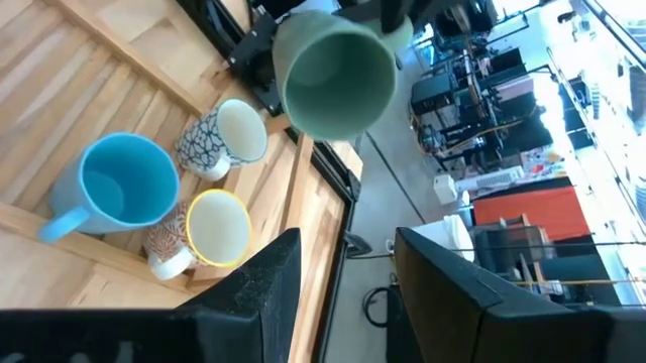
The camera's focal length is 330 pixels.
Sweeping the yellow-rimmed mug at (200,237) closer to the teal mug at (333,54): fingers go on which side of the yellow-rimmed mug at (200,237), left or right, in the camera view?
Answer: left
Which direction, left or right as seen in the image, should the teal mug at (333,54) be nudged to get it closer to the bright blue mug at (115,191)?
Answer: left
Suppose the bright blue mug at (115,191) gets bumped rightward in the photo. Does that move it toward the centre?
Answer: yes
